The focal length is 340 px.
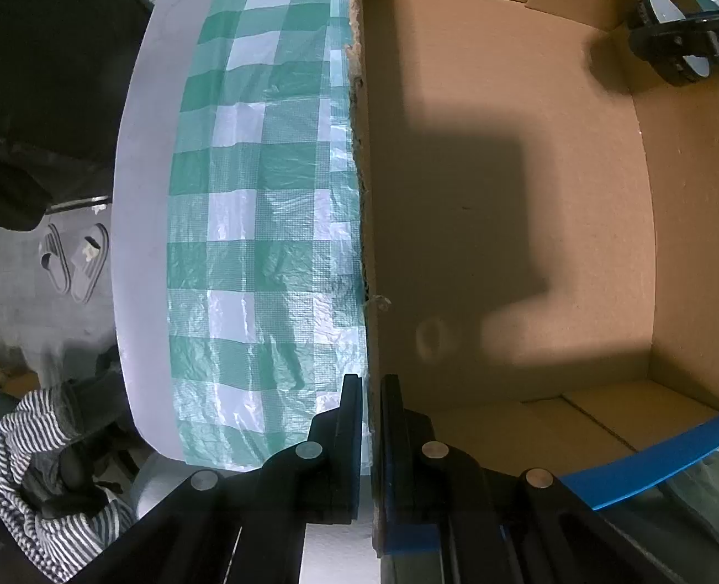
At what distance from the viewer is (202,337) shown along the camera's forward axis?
7.73 inches

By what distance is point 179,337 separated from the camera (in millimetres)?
197

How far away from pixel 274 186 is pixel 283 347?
0.310 feet

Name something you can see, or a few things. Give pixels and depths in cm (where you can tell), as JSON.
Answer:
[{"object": "checked cloth", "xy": [259, 200], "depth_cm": 18.9}, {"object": "open cardboard box", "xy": [701, 255]}, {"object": "white table", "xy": [143, 173], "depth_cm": 18.8}]

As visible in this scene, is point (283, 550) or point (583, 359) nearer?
point (283, 550)

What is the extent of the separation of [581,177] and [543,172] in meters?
0.03

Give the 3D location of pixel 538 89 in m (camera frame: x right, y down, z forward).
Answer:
(0.121, -0.139, 0.177)

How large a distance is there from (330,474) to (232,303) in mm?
143

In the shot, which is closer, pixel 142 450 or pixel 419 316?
pixel 419 316

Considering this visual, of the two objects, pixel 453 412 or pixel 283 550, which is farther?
pixel 453 412

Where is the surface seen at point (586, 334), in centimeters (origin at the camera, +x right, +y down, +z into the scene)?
(15.3, 2.9, 19.0)

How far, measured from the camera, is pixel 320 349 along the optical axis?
19.5cm

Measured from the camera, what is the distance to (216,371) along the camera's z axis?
0.20 meters

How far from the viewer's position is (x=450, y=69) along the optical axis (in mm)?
178

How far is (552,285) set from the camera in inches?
7.41

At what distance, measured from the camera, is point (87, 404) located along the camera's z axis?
61.1 centimetres

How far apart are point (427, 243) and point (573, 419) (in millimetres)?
137

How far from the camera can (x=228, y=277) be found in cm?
19.3
